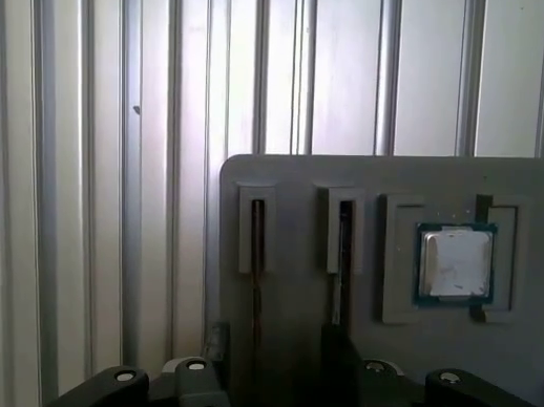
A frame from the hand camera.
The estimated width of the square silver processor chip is 3.2 centimetres.
